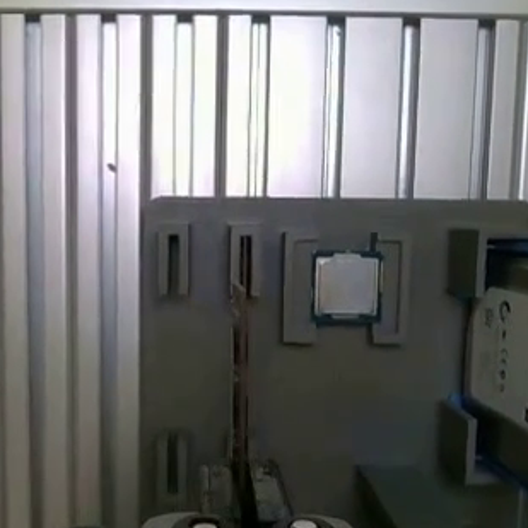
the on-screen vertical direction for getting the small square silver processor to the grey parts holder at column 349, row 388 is down
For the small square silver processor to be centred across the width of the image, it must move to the left.
